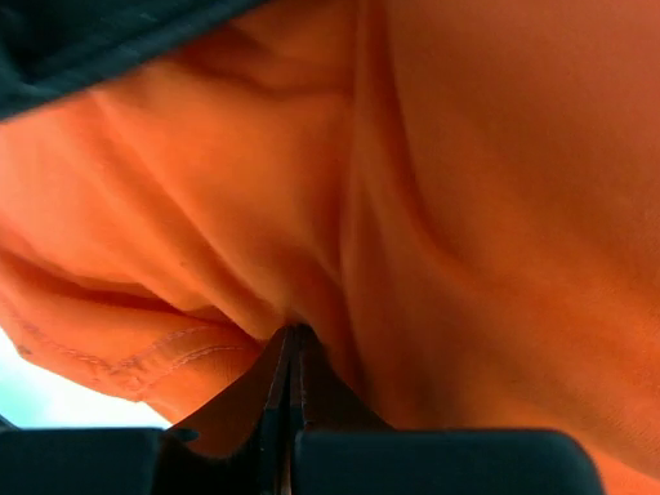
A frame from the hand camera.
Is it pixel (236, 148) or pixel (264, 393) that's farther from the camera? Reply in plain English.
My answer is pixel (236, 148).

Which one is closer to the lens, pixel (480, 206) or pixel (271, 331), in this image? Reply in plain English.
The nearer one is pixel (480, 206).

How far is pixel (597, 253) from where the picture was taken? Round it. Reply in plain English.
I'd say 9 cm.

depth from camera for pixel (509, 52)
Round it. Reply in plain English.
9 cm from the camera.

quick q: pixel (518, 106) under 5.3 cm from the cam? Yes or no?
No

